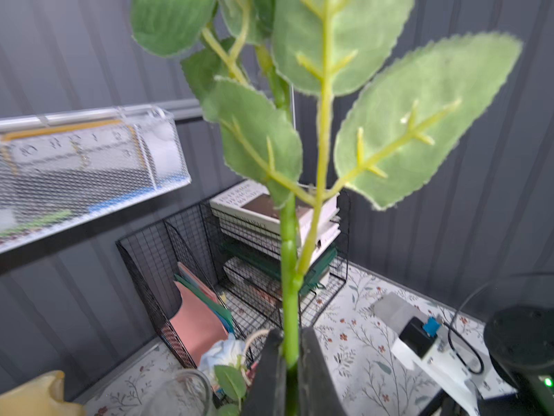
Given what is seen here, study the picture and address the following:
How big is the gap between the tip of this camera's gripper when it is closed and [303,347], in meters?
0.02

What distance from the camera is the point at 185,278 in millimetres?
535

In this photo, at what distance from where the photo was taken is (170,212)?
53.6 cm

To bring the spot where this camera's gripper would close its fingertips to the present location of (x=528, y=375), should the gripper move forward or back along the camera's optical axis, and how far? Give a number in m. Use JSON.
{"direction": "forward", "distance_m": 0.066}

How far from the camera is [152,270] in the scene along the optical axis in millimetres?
531

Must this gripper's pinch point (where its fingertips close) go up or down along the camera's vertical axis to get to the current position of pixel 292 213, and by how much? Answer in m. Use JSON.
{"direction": "up", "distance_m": 0.049}

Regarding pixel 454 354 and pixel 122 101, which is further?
pixel 122 101

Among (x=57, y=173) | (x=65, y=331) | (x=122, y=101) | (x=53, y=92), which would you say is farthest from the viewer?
(x=65, y=331)

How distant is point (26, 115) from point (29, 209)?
138 millimetres

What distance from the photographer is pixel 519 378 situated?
0.17m

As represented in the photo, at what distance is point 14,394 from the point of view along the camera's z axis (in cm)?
26.1

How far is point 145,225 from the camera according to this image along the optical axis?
0.51 m

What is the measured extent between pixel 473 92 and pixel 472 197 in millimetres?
507

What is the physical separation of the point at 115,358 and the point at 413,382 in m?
0.61

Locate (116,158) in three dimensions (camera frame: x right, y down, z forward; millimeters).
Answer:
(-243, -70, 367)

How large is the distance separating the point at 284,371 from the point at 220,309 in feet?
1.35

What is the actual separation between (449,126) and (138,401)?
61.5cm

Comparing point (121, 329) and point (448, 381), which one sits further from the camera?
point (121, 329)

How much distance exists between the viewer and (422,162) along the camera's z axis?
70mm

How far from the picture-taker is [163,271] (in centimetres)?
55.0

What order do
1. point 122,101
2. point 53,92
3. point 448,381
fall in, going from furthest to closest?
point 122,101
point 53,92
point 448,381

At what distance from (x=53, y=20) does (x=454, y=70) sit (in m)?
0.50

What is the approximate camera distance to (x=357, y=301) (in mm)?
585

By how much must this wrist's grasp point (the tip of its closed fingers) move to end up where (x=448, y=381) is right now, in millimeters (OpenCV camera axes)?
(174, 118, 137)

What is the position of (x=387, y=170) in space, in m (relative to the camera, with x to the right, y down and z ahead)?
(0.035, -0.011, 0.073)

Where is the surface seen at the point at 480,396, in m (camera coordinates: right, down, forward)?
(0.203, 0.176, 0.222)

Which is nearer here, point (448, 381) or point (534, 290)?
point (448, 381)
